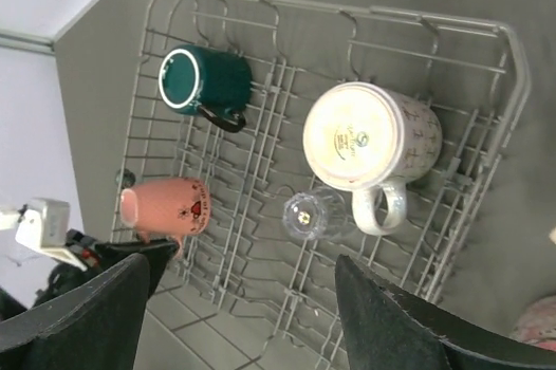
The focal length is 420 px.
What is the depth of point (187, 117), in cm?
63.3
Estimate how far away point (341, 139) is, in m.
0.33
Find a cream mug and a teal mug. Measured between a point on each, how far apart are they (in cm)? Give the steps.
Cream mug: pixel (372, 139), depth ~ 31.7 cm
Teal mug: pixel (203, 80), depth ~ 48.1 cm
Offset in the image plane ~ 17.6 cm
Depth offset = 48.1 - 31.7 = 16.4 cm
Distance = sqrt(offset in the image plane**2 + depth offset**2) = sqrt(17.6**2 + 16.4**2) = 24.1 cm
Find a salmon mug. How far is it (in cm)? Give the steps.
Location: (172, 206)
Edges: (119, 211), (210, 211)
Apparent span = 210 - 119 = 91 px
Physical span ~ 10.2 cm
Depth = focal length * physical span / apparent span = 420 * 10.2 / 91 = 47.1 cm
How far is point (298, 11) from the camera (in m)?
0.49
